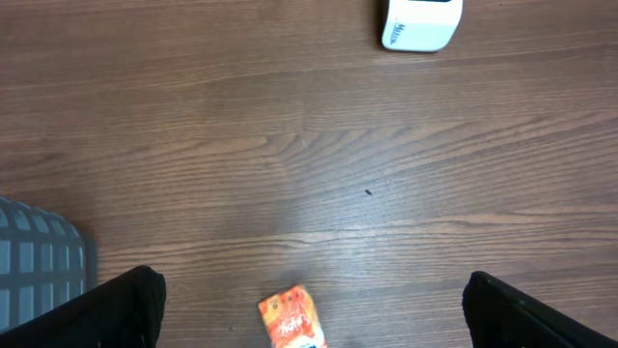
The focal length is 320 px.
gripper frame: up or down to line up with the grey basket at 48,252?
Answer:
down
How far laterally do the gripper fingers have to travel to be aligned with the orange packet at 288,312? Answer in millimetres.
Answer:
23 mm to the left
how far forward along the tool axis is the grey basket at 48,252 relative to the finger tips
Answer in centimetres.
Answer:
13.5 cm
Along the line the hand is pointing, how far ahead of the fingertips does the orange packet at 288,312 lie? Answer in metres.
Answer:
0.156 m
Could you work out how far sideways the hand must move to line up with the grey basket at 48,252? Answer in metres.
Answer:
0.220 m to the left
